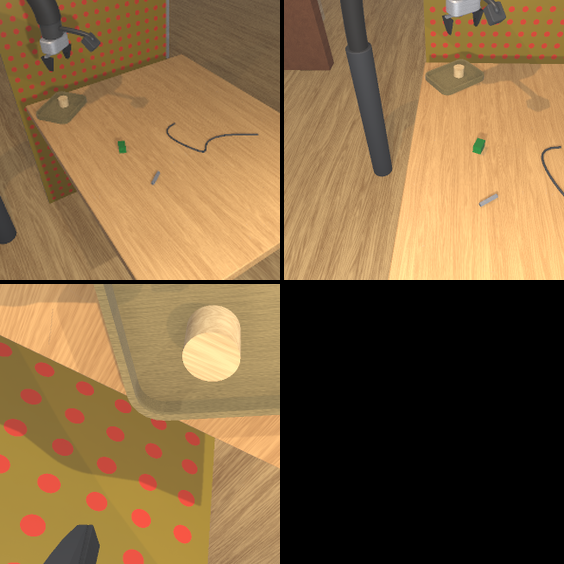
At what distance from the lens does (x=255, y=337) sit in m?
0.27

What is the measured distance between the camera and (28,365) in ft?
1.59

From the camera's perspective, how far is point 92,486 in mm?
423

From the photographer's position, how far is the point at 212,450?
0.52 meters

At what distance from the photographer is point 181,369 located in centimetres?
29.4

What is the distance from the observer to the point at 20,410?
0.44m

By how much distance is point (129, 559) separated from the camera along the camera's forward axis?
1.283 ft
